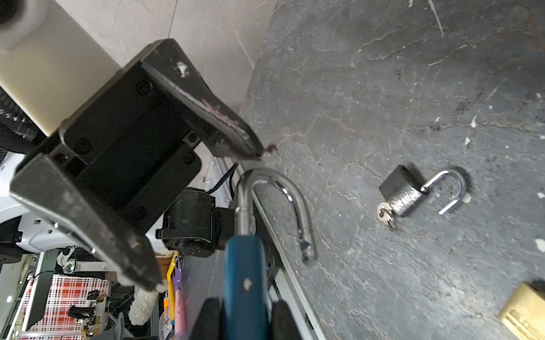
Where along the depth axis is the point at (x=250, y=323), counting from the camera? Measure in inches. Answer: 3.3 in
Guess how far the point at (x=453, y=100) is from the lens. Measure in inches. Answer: 10.0 in
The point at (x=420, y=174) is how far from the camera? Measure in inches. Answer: 10.8 in
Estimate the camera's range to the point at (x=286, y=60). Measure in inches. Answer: 20.2 in
